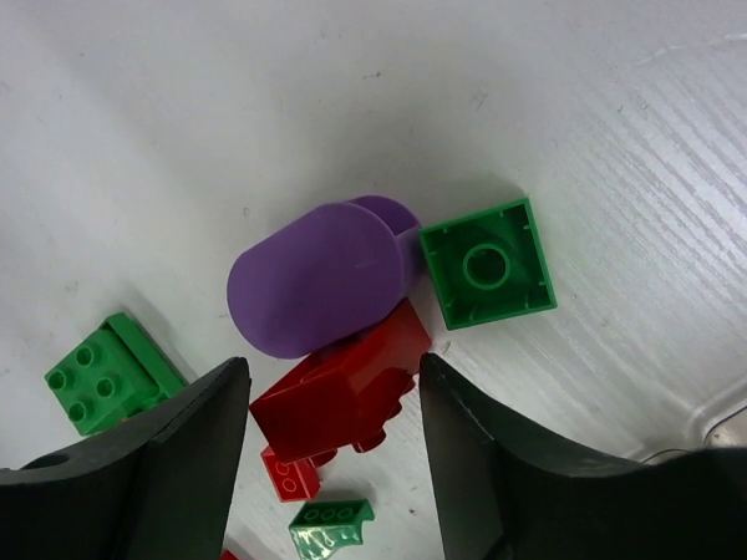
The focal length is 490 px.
Measured from the fingertips, the purple round lego located at column 328, row 276 is 2.7 centimeters away.
From the hand's current position, the green brick located at column 486, row 260 is to the right.
The green brick located at column 486, row 260 appears at a camera distance of 15.2 centimeters.
The straight-line distance between the gripper tips and the small red lego located at column 336, row 398 is 2.7 centimeters.
